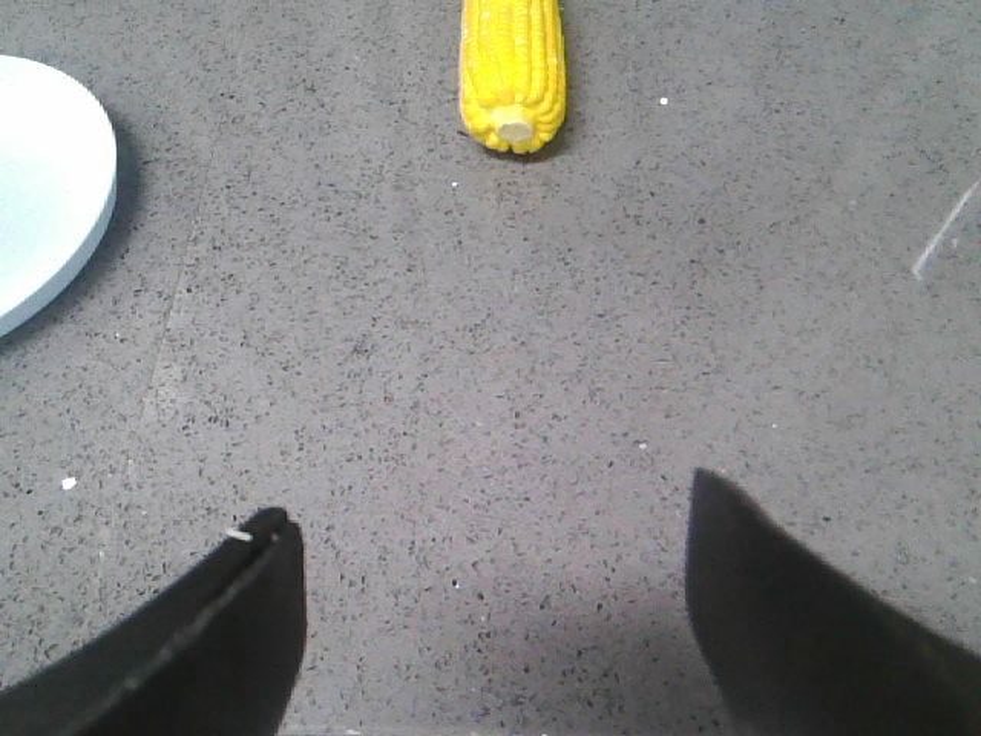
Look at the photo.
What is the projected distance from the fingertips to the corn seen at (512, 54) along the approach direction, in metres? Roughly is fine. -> 0.28 metres
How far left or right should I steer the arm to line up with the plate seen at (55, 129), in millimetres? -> left 216 millimetres
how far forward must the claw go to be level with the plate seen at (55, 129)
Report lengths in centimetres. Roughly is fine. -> 29 centimetres
